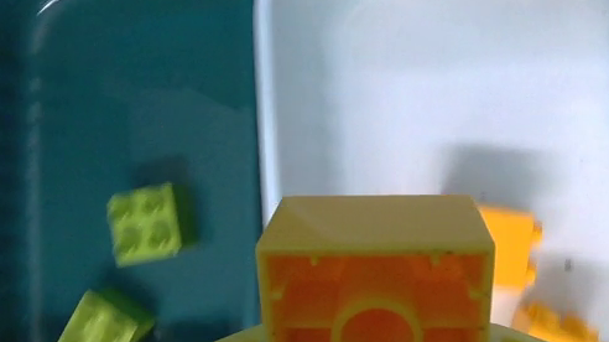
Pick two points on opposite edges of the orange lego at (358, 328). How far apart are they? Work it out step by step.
True size ≈ 3.1 cm
Edge pixels: (266, 328), (488, 328)
Size in pixels = 488 − 266 = 222 px
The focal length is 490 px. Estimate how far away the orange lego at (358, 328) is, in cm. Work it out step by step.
Depth = focal length × true size / size in pixels = 490 × 3.1 / 222 = 6.8 cm
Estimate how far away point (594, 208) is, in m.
0.220
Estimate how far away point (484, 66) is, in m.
0.228
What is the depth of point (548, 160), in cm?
22.3
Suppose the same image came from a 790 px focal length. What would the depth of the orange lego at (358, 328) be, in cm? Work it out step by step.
Depth = focal length × true size / size in pixels = 790 × 3.1 / 222 = 11.0 cm
